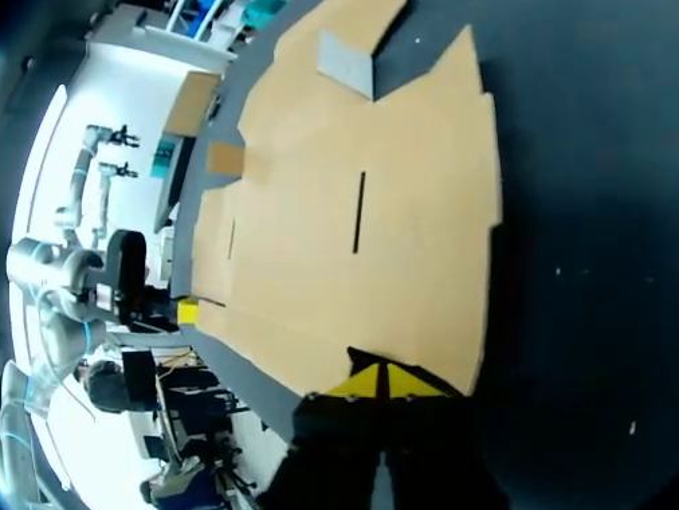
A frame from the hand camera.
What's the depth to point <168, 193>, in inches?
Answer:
About 45.9 in.
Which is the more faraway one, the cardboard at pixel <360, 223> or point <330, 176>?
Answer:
Point <330, 176> is farther.
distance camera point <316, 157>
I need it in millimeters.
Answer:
The camera is 184 mm from point <316, 157>.
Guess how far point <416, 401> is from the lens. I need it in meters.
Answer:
Roughly 0.066 m.
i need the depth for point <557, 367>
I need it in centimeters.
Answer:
I'd say 6.6 cm.
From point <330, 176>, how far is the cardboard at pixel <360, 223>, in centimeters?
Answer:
About 4.4 cm apart.
